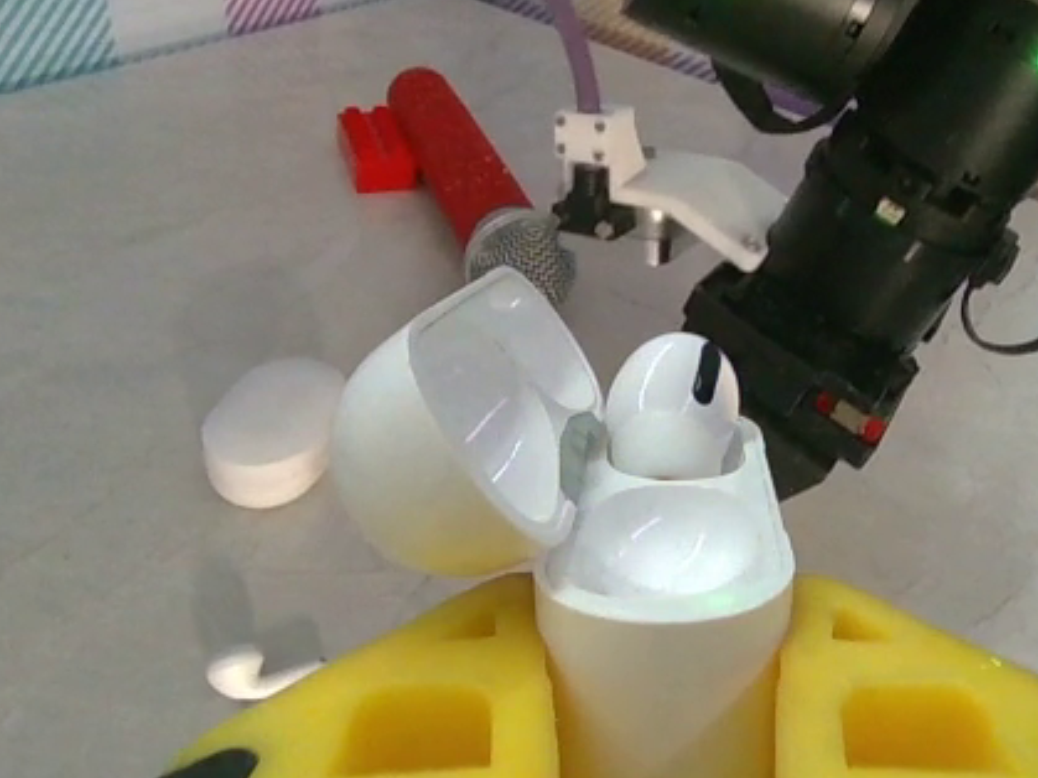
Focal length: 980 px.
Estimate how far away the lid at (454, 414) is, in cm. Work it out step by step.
Physical span ≈ 1.9 cm
Edge pixels: (401, 333), (545, 550)
Span in pixels = sqrt((545 - 401)^2 + (550 - 333)^2) = 260 px
Depth = focal length * physical span / span in pixels = 980 * 1.9 / 260 = 7.2 cm
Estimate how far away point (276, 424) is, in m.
0.33
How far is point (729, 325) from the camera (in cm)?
26.9
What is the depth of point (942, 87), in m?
0.24
